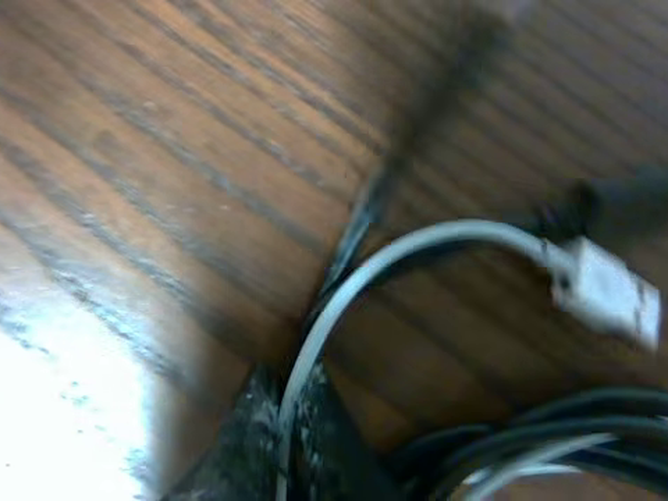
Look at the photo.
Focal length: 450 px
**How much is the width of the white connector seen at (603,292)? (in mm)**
14 millimetres wide.

